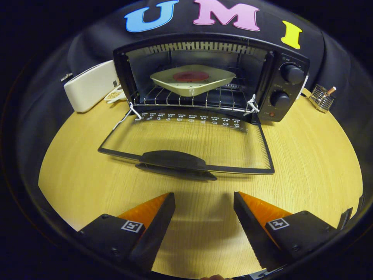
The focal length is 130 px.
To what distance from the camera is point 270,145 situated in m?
0.206

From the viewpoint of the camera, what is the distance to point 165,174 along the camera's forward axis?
184mm

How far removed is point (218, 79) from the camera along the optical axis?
218mm

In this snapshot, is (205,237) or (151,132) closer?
(205,237)

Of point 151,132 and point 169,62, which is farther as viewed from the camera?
point 169,62

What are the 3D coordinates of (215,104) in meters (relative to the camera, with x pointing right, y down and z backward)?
(0.052, -0.076, -0.222)

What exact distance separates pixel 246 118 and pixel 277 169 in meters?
0.118

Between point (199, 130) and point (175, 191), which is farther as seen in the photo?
point (199, 130)

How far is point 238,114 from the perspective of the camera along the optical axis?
0.654 ft

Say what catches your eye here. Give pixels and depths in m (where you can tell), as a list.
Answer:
- wire rack (190, 99)
- black toaster oven (210, 79): 0.219 m
- pale square plate (192, 79): 0.220 m

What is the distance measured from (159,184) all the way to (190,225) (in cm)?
8.3

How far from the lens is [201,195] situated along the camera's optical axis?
161mm

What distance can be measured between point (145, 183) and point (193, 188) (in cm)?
7.3

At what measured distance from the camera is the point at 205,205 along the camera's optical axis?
15.0cm

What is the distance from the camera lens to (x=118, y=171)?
19.4 cm

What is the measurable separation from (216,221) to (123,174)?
6.52 inches

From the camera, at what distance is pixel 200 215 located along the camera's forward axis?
140 millimetres

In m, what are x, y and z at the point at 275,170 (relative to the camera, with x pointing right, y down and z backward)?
(0.148, 0.057, -0.170)
